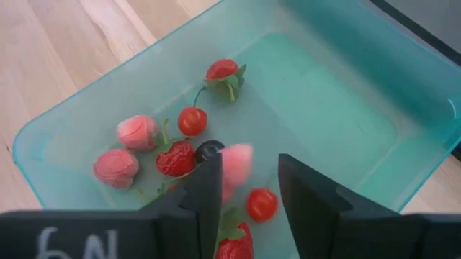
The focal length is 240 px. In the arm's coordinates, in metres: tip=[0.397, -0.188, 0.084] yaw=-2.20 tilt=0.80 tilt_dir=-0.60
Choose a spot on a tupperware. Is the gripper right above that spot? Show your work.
Tupperware: pixel (346, 94)
Where the gripper would land: (246, 196)
Gap right in the picture ≈ 0.103 m
Gap up in the picture ≈ 0.102 m
Picture right, in the arm's axes = (cos(yaw), sin(yaw)) = (cos(-2.20), sin(-2.20)) = (-0.589, -0.808)
Picture up, in the arm's axes = (-sin(yaw), cos(yaw)) = (0.808, -0.589)
Move = gap right × picture right + gap up × picture up = 0.103 × (-0.589, -0.808) + 0.102 × (0.808, -0.589) = (0.022, -0.143) m
Goal = tip + move = (0.397, -0.188) + (0.022, -0.143) = (0.419, -0.331) m
Length of the move = √(0.022² + (-0.143)²) = 0.145 m
Lined up (within 0.02 m)? 0.145 ≥ 0.02, so no
